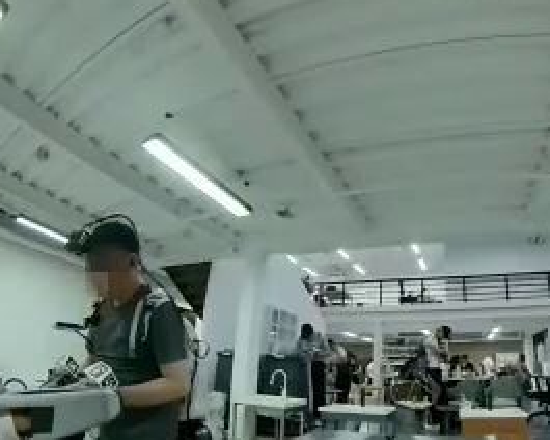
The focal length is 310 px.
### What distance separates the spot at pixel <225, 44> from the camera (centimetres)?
176.9 cm.

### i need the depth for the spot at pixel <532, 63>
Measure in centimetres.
142.5 cm.

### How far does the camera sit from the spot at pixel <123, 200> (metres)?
4.094 m.

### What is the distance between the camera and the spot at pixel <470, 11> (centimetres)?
135.0 cm.

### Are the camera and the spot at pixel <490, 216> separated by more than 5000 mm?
No.

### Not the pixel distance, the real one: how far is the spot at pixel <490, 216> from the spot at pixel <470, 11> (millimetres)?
2333 mm.

